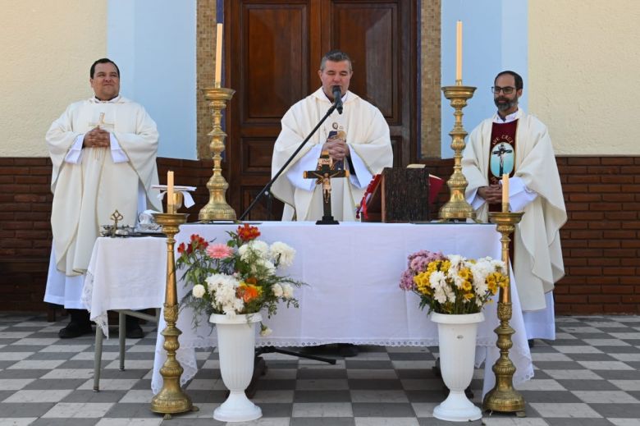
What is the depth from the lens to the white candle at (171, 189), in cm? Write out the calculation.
Edges: (171, 170), (171, 214)
Real size parallel to the image plane: about 23.3 cm
Apparent size = 214 - 170 = 44 px
Focal length: about 860 px
Depth = focal length * real size / apparent size = 860 * 23.3 / 44 = 455.4 cm
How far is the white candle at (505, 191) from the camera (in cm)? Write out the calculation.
Edges: (505, 174), (505, 212)
Real size parallel to the image plane: about 20.8 cm
Apparent size = 212 - 174 = 38 px
Depth = focal length * real size / apparent size = 860 * 20.8 / 38 = 470.7 cm
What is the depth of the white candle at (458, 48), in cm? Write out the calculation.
Edges: (459, 20), (458, 84)
Real size parallel to the image plane: about 36.4 cm
Apparent size = sqrt((459 - 458)^2 + (84 - 20)^2) = 64 px
Depth = focal length * real size / apparent size = 860 * 36.4 / 64 = 489.1 cm
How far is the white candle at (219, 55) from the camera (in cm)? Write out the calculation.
Edges: (219, 22), (217, 87)
Real size parallel to the image plane: about 35.8 cm
Apparent size = sqrt((219 - 217)^2 + (87 - 22)^2) = 65 px
Depth = focal length * real size / apparent size = 860 * 35.8 / 65 = 473.7 cm
